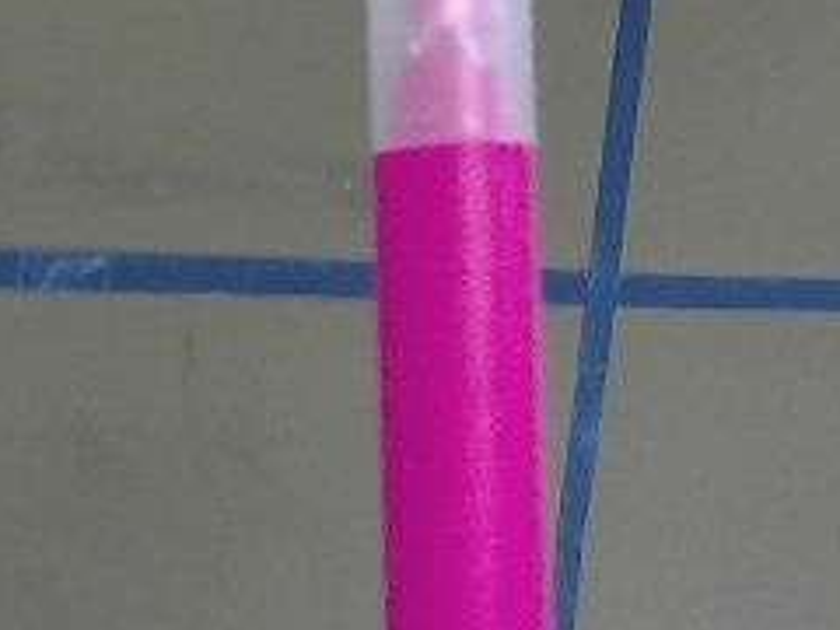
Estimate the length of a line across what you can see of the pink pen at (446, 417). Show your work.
Actual span ≈ 1.5 cm
Edge pixels: (381, 419), (539, 415)
Apparent span = √((539 − 381)² + (419 − 415)²) = 158 px
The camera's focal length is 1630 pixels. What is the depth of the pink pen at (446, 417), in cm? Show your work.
Distance = focal length × actual span ÷ apparent span = 1630 × 1.5 ÷ 158 = 15.5 cm
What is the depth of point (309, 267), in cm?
40.9
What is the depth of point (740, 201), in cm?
46.2
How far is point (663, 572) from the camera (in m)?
0.47
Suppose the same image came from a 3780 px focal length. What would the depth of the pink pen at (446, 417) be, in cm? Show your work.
Distance = focal length × actual span ÷ apparent span = 3780 × 1.5 ÷ 158 = 35.9 cm
